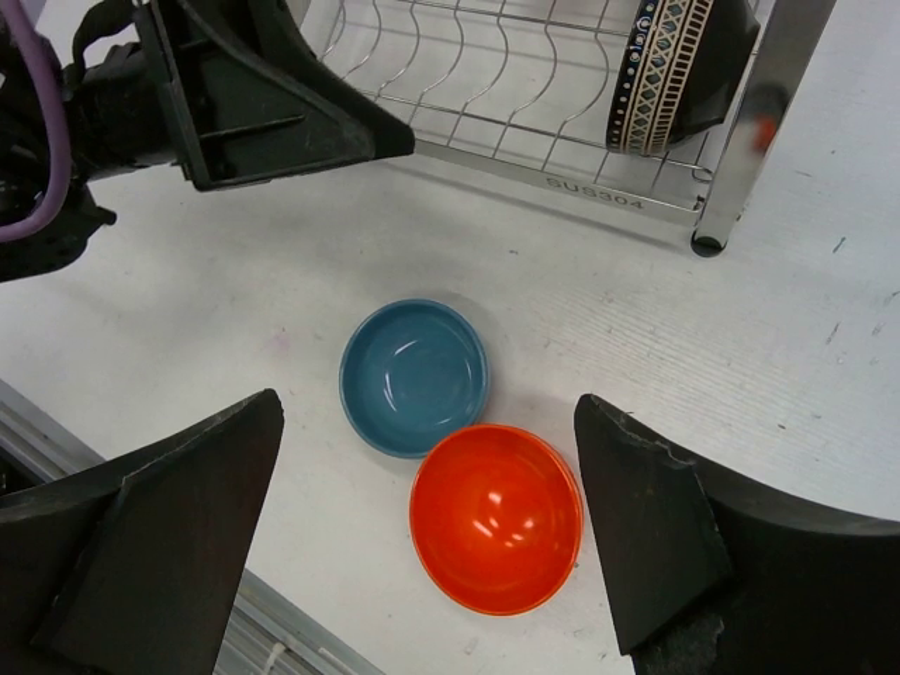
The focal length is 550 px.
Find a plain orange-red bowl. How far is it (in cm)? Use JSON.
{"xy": [495, 502], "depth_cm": 35.7}
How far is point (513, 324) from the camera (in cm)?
42.6
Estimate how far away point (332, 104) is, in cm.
24.8
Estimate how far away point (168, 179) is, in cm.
56.6
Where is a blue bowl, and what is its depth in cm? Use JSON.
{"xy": [414, 366], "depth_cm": 44.3}
